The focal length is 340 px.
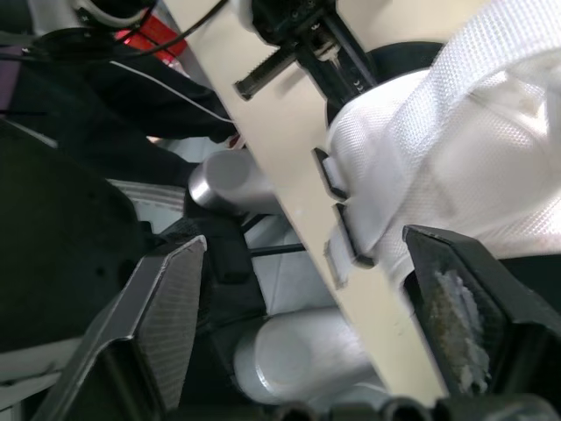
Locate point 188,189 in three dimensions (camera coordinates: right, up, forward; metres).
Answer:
(-0.134, 0.037, 0.486)

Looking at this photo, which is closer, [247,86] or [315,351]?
[247,86]

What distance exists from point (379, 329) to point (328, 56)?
0.157 metres

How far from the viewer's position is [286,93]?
9.90 inches

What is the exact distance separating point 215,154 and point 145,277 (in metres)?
0.408

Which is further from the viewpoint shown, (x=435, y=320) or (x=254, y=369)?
(x=254, y=369)

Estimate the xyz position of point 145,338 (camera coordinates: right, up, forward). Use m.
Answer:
(-0.025, -0.023, 0.063)

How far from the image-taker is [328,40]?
18.5 centimetres

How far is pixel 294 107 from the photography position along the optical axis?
0.802 feet

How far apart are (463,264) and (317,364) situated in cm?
30.6

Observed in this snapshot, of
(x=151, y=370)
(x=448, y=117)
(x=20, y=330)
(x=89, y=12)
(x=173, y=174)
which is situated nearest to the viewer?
(x=151, y=370)

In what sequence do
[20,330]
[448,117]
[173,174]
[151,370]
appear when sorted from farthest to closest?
[173,174], [20,330], [448,117], [151,370]

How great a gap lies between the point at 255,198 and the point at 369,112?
30.6cm

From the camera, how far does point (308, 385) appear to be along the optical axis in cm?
34.3

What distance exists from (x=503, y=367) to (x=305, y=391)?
1.049 feet

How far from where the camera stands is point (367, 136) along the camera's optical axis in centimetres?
15.4

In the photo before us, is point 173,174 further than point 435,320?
Yes

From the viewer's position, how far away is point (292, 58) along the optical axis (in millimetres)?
201

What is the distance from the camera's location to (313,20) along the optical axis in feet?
0.589

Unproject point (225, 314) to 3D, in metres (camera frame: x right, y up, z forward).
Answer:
(-0.062, -0.109, 0.377)

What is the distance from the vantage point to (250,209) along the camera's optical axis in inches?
18.16

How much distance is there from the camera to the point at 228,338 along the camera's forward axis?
373 mm

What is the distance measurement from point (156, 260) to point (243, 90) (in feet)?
0.569
